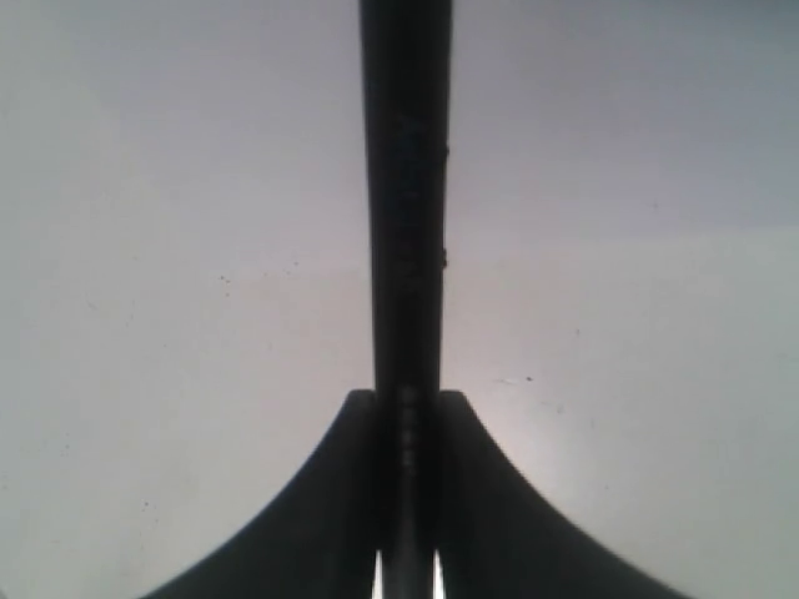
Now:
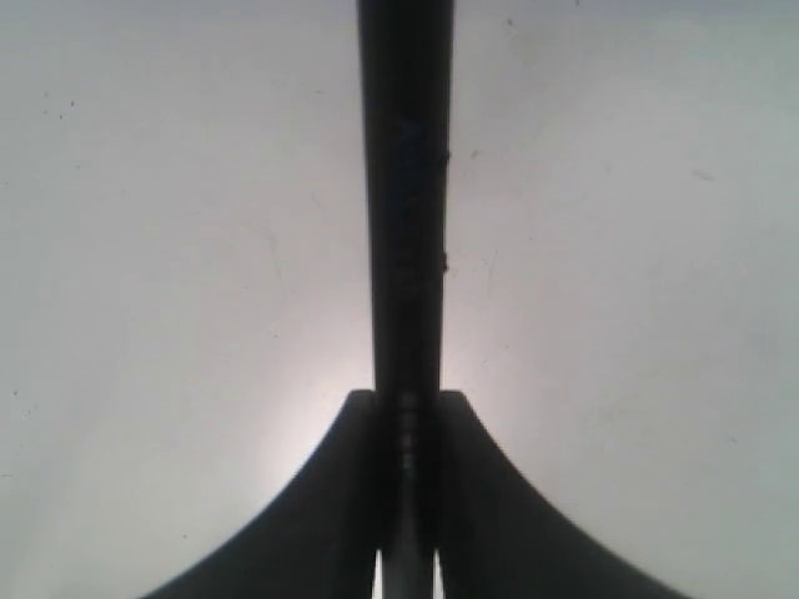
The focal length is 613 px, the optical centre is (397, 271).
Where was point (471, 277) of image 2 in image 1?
[578, 427]
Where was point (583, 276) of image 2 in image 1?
[685, 432]
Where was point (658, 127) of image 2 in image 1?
[750, 320]
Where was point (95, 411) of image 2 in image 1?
[218, 520]
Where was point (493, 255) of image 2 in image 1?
[599, 410]
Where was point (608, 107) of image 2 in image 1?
[703, 303]
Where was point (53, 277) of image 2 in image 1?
[200, 409]
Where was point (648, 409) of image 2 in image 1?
[751, 550]
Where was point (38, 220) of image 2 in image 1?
[196, 365]
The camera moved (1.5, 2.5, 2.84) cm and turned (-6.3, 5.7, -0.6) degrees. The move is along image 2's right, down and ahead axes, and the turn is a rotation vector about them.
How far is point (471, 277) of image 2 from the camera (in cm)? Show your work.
Match in image 1: (578, 427)
Lens distortion: small
Corrected for the turn = (578, 427) rotated by (6.3, -5.7, 0.6) degrees = (509, 356)
Disparity in y = 356 - 277 = 79 px
Pixels from centre = 356 - 271 = 85 px
Depth = (focal length * move down - pixels from centre * move ahead) / disparity = (613 * 2.5 - 85 * 2.84) / 79 = (1532.5 - 241.4) / 79 = 1291.1 / 79 = 16.3 cm
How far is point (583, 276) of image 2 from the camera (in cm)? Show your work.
Match in image 1: (685, 432)
Lens distortion: small
Corrected for the turn = (685, 432) rotated by (6.3, -5.7, 0.6) degrees = (607, 359)
Disparity in y = 359 - 276 = 83 px
Pixels from centre = 359 - 271 = 88 px
Depth = (focal length * move down - pixels from centre * move ahead) / disparity = (613 * 2.5 - 88 * 2.84) / 83 = (1532.5 - 249.92) / 83 = 1282.58 / 83 = 15.5 cm
